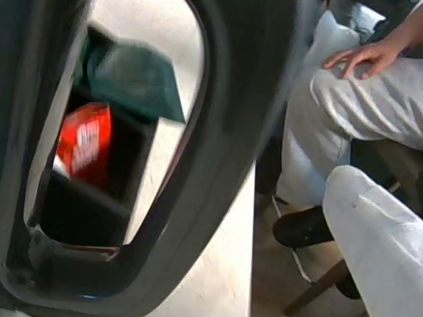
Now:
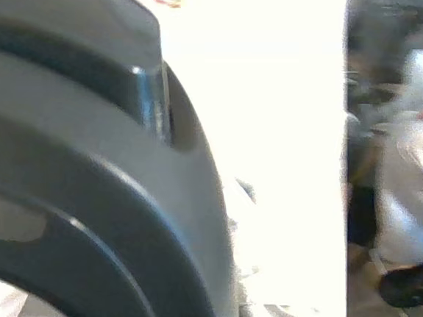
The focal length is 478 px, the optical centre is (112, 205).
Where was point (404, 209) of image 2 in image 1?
[303, 149]
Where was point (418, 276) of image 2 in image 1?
[309, 219]
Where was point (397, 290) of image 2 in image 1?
[290, 232]
